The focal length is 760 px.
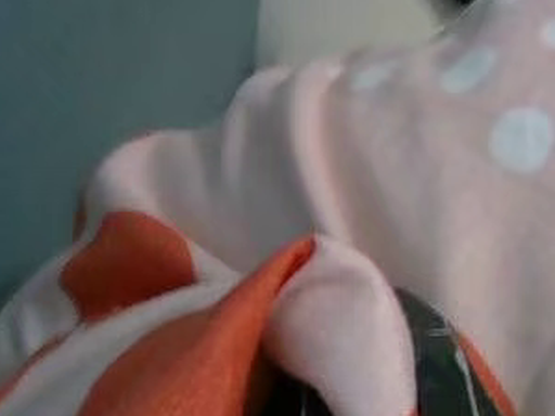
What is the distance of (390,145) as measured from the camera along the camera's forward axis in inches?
5.26

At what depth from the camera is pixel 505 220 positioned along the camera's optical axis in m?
0.113

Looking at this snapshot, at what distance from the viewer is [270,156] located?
0.143m

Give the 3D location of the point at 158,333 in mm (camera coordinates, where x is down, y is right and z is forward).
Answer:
(16, -15, 97)

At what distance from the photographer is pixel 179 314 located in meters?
0.109

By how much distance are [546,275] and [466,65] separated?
2.11 inches

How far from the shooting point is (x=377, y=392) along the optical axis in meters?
0.069

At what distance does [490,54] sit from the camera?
0.479 ft

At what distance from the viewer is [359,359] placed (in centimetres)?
7.0

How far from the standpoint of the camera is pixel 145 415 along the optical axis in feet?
0.236

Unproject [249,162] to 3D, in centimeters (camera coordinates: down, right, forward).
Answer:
(-0.9, -0.5, 14.6)

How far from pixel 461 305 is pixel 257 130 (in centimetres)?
5.8

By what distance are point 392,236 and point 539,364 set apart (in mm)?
30

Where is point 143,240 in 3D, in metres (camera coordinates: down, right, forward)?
(0.006, -0.025, 0.141)

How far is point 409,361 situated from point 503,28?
3.84 inches

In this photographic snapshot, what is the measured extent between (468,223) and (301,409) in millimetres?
53

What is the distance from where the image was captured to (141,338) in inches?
3.91
